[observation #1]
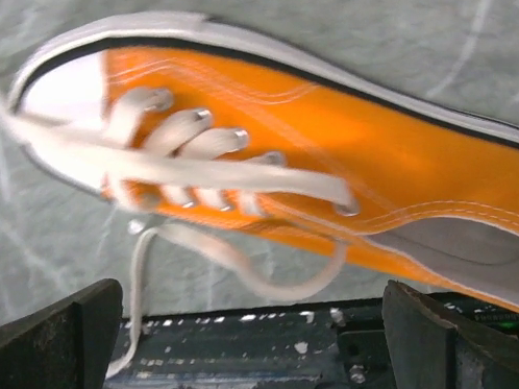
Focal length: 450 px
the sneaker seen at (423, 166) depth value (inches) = 6.6
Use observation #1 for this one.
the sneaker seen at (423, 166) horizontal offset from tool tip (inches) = right: 2.5
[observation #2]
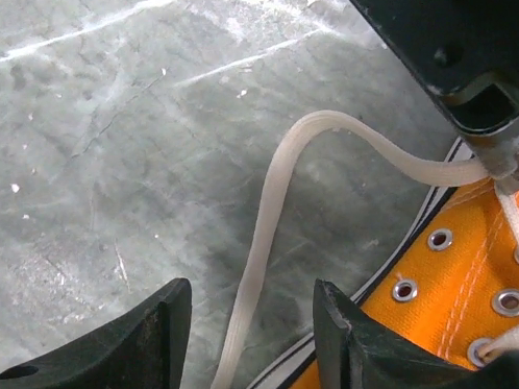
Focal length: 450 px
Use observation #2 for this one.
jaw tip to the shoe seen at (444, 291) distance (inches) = 2.4
